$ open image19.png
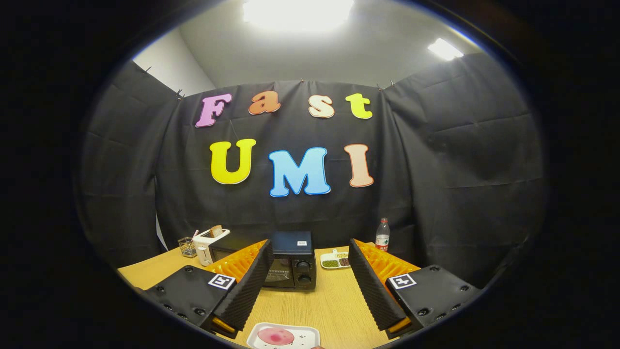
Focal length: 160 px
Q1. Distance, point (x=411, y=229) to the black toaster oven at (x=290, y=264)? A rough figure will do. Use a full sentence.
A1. The distance from point (x=411, y=229) to the black toaster oven at (x=290, y=264) is 77 cm.

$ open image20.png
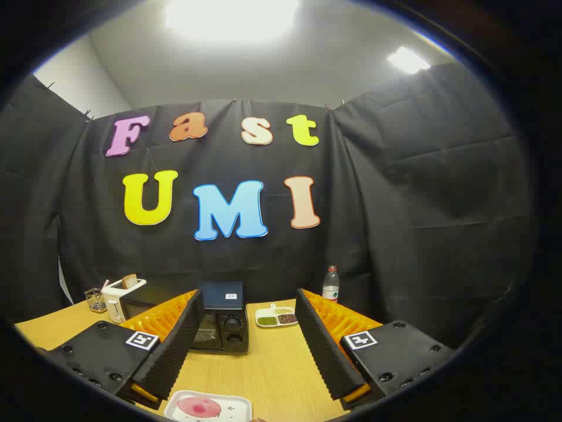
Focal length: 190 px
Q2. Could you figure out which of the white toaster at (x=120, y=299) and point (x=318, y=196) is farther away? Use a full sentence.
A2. Ranking the white toaster at (x=120, y=299) and point (x=318, y=196) by depth, the farther comes out as point (x=318, y=196).

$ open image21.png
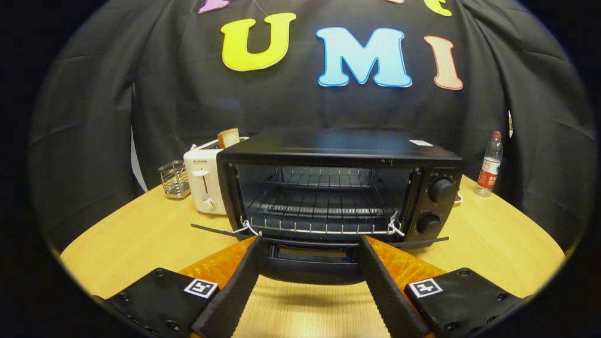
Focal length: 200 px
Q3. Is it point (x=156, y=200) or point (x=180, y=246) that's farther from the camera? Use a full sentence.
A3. Between point (x=156, y=200) and point (x=180, y=246), the object deeper in the scene is point (x=156, y=200).

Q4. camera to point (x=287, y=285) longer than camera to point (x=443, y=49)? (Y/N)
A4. N

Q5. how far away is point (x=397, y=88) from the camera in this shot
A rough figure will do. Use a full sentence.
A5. Relative to the camera, point (x=397, y=88) sits at a depth of 62 cm.

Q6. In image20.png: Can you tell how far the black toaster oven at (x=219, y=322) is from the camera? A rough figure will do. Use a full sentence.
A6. The picture puts the black toaster oven at (x=219, y=322) at a depth of 35 cm.

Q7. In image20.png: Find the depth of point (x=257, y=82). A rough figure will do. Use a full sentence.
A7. From the lens, point (x=257, y=82) is about 160 cm away.

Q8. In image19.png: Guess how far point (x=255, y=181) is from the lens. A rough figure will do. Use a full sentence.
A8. Point (x=255, y=181) has a depth from the camera of 89 cm.

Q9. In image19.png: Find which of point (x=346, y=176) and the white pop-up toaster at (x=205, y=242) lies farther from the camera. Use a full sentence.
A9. Depth comparison of point (x=346, y=176) and the white pop-up toaster at (x=205, y=242): the farther is point (x=346, y=176).

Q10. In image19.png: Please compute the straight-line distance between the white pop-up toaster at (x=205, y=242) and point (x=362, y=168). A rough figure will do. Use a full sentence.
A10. The estimated distance from point (x=362, y=168) to the white pop-up toaster at (x=205, y=242) is 96 cm.

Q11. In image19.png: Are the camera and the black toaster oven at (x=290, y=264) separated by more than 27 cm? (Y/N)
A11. Y

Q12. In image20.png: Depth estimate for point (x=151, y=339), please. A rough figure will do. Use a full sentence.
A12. The range from the camera to point (x=151, y=339) is 5 cm.

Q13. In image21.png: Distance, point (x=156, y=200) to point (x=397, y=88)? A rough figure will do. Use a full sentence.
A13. Point (x=397, y=88) lies at a distance from point (x=156, y=200) of about 94 cm.

